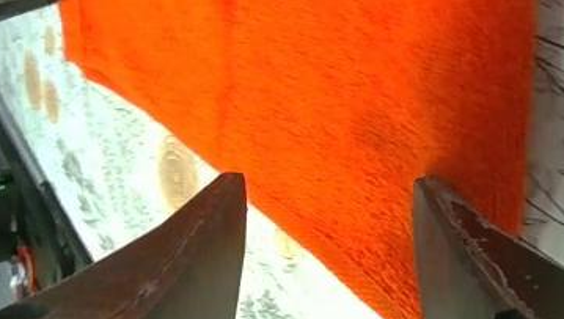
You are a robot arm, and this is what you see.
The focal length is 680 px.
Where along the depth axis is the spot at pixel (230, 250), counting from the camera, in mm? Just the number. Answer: 128
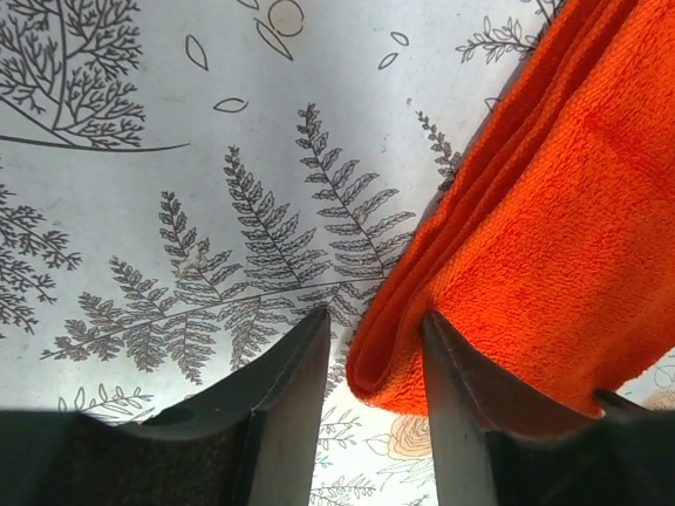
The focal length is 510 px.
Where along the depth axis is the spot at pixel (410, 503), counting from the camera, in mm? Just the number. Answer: 228
